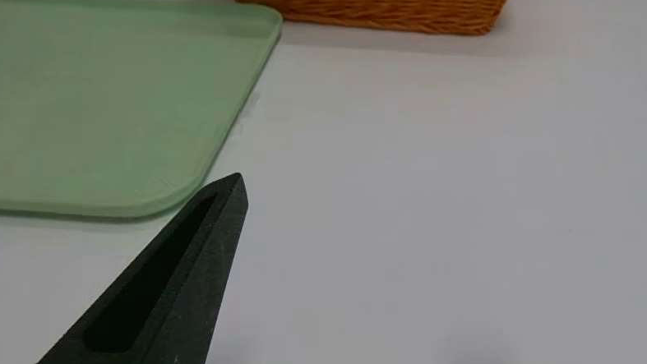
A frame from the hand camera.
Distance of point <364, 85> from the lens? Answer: 38.4 centimeters
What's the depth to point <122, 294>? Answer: 8.6 centimeters
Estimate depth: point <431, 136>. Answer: 33.0 centimeters
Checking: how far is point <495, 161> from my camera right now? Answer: 30.8 centimeters
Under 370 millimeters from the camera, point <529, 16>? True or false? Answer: false
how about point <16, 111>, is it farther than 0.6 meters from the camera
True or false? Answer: false
